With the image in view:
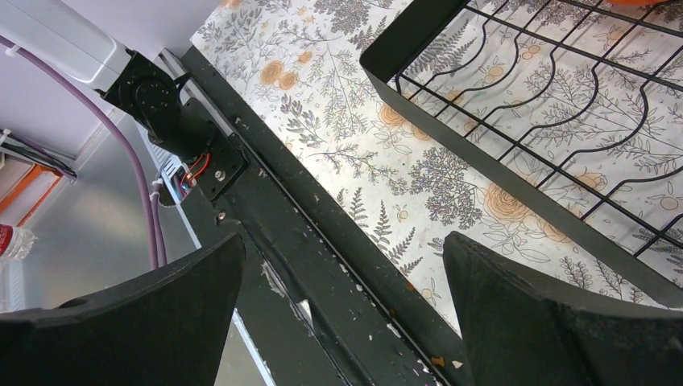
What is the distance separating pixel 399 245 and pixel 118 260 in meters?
0.42

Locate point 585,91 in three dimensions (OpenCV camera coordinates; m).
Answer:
(0.198, -0.087, 0.284)

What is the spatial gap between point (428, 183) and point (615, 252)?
0.15 metres

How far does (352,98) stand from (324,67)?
73mm

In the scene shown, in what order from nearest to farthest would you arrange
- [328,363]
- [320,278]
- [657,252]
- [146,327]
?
[146,327]
[657,252]
[328,363]
[320,278]

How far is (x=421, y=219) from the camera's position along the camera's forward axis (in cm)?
31.2

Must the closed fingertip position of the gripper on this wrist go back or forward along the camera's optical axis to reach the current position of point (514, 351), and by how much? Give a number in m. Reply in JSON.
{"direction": "back", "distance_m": 0.062}

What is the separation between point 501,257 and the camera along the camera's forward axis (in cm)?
11.0

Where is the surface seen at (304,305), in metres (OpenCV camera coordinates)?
(-0.038, 0.104, 0.333)

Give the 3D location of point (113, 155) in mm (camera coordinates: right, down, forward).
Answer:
(-411, -74, 615)

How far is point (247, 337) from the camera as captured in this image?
0.35 m

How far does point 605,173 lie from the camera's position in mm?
258

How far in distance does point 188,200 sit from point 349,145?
0.24 metres

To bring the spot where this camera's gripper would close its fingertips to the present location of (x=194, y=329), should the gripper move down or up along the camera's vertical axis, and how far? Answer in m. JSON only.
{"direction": "down", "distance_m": 0.021}

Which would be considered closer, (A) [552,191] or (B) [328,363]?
(A) [552,191]

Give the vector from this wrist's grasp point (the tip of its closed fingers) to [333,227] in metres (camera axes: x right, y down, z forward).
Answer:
(-0.011, 0.013, 0.208)

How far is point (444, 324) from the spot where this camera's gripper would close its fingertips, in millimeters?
176

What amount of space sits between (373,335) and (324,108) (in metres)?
0.26

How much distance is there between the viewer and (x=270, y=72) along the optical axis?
0.49 m

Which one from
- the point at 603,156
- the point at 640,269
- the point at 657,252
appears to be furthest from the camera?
the point at 603,156

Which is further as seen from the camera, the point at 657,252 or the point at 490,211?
the point at 490,211

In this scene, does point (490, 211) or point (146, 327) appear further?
point (490, 211)

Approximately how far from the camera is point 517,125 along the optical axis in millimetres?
301

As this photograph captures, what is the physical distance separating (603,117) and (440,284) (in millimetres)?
184

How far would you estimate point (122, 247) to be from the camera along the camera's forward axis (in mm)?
508

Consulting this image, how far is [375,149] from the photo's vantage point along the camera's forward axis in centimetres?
36.0

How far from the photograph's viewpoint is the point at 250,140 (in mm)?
465
